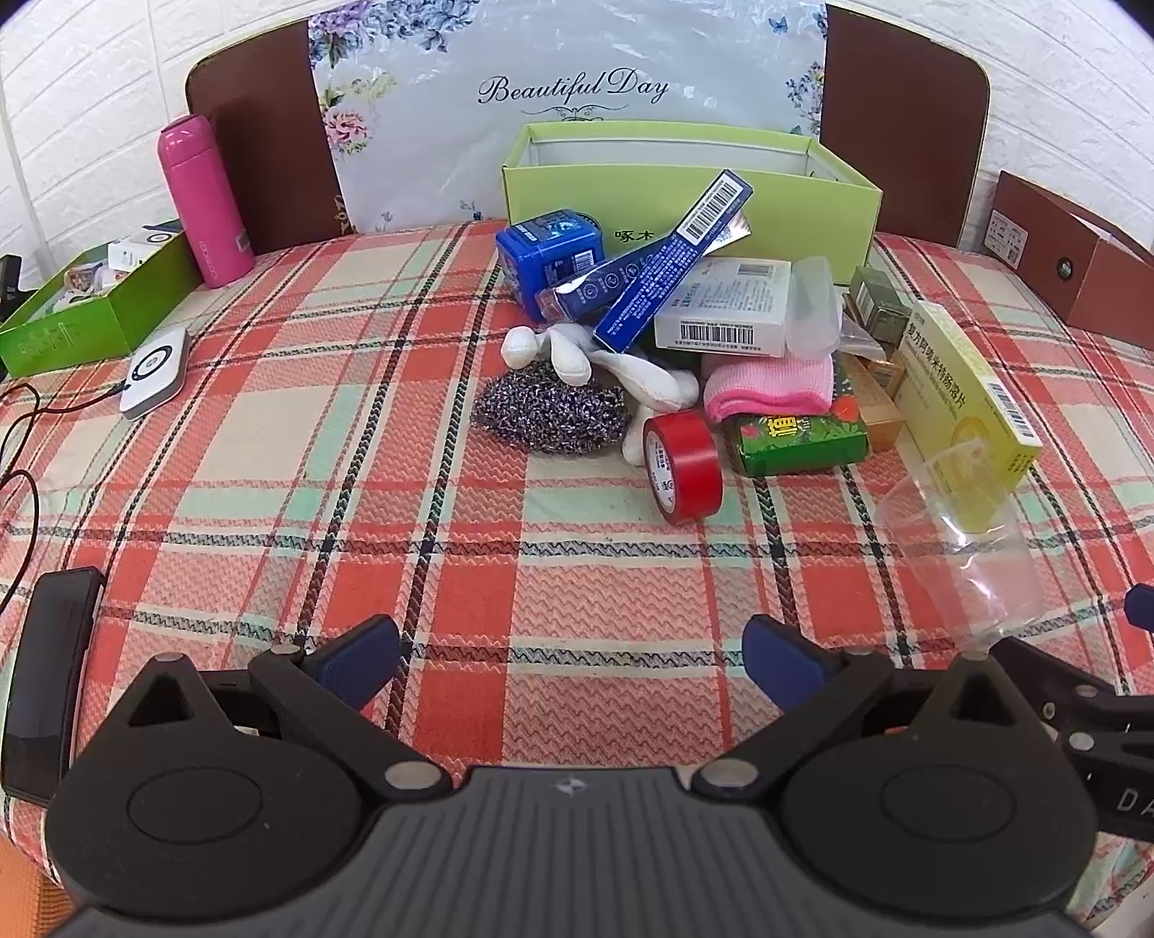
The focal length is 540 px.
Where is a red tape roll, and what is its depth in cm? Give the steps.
Position in the image: (683, 464)
Edge pixels: (671, 413), (695, 519)
Size in pixels = √((695 - 671)² + (519 - 413)²) = 109 px
True size ≈ 4.4 cm
Depth = focal length × true size / size in pixels = 540 × 4.4 / 109 = 21.8 cm
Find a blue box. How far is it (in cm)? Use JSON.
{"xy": [550, 249], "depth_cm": 30.7}
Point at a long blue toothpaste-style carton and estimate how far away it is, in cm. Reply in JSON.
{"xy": [723, 200], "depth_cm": 22.5}
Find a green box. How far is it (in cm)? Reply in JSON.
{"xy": [635, 177], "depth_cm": 32.0}
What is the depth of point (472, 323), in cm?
34.8
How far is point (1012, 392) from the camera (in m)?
0.296
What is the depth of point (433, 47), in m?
0.352
